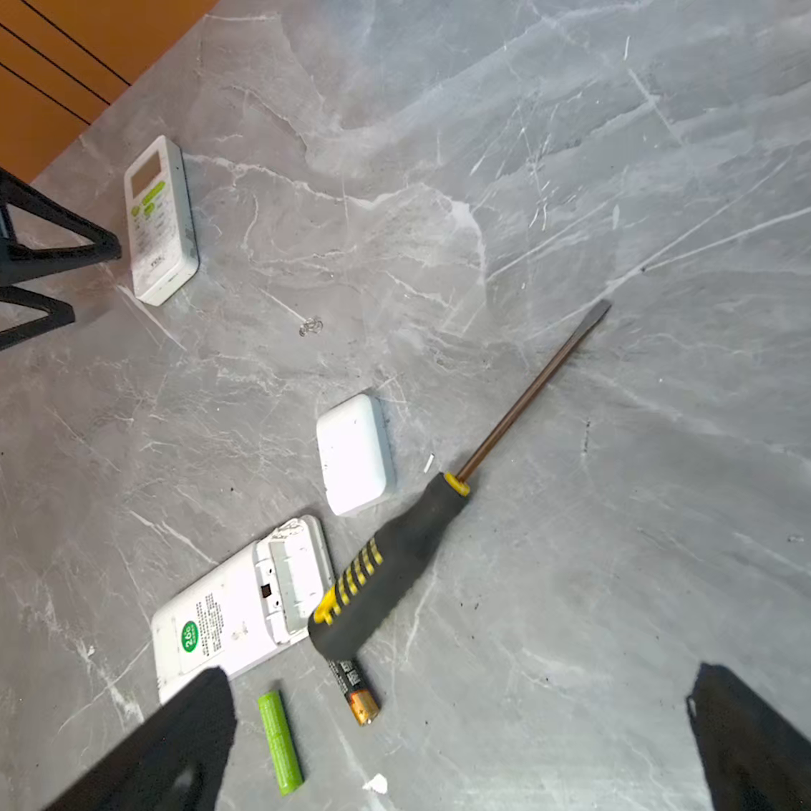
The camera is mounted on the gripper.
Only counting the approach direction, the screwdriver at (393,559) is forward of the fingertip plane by 10 centimeters.
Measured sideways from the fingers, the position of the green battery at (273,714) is 9 centimeters left.
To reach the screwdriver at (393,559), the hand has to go left.
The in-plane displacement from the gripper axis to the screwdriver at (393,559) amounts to 3 centimeters left and 6 centimeters down.
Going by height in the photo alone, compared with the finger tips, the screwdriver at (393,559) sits higher.
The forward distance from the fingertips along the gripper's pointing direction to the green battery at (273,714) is 9 centimeters.
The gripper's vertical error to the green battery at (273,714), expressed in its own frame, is 15 centimeters down.
